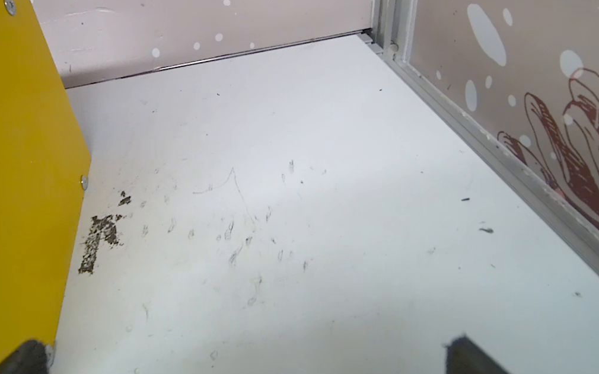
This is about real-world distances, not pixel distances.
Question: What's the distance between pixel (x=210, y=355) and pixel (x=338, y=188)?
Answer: 5.4 inches

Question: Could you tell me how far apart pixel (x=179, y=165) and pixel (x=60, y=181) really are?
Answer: 3.6 inches

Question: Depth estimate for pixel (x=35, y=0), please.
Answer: 15.0 inches

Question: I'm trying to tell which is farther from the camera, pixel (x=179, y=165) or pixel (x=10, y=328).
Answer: Pixel (x=179, y=165)

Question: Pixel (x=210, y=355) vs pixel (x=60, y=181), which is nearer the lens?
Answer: Pixel (x=210, y=355)

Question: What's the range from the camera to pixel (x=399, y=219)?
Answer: 11.0 inches

